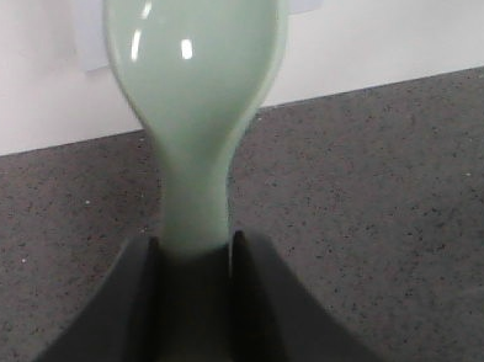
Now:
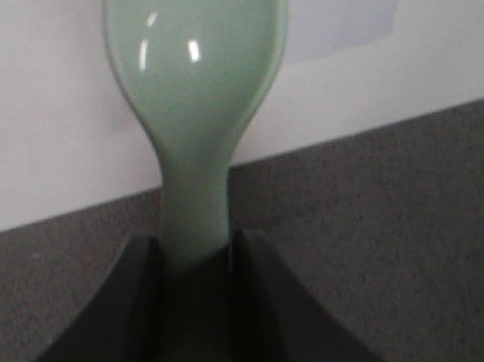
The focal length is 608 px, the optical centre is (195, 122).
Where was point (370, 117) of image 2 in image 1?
[293, 90]
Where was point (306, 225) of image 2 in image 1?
hidden
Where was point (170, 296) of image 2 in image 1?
moved
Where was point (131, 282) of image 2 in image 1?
on the gripper
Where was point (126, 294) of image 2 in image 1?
on the gripper
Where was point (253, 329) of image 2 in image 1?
on the gripper
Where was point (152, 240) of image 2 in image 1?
on the gripper
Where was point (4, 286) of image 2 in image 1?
out of view
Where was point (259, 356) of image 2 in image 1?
on the gripper
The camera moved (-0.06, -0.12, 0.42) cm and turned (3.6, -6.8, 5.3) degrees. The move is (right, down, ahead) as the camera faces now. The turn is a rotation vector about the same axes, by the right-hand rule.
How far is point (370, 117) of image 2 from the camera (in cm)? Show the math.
Match in image 1: (293, 90)
Lens distortion: small
With the camera's turn undone = (293, 90) rotated by (-3.6, 6.8, -5.3) degrees = (367, 115)
Parallax in x = 367 - 370 = -3 px, too small to triangulate
Estimated depth: about 56.4 cm
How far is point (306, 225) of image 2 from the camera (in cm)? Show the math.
Match in image 1: hidden, so can't triangulate
Estimated depth: about 51.8 cm
